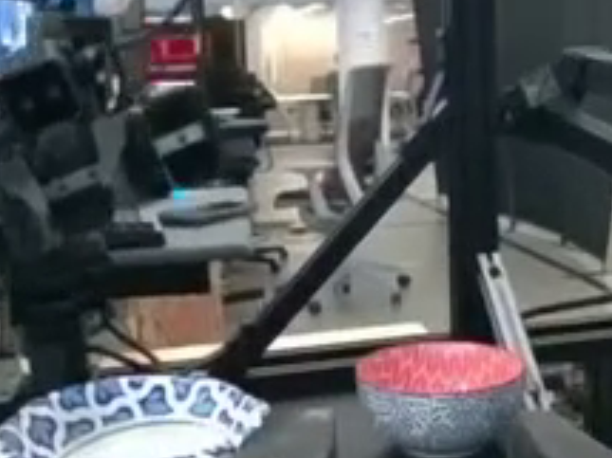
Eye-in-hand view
> What's the depth to the spot at 21,89? Measure in inches. Round it.
23 inches.
> Is the camera more than 400 inches away from the spot at 280,32?
No.
> Quick one: depth of the spot at 83,422? Measure in inches. Round it.
26 inches.
> Distance of the spot at 465,27 from the lens? Measure in inches. Round it.
30 inches.
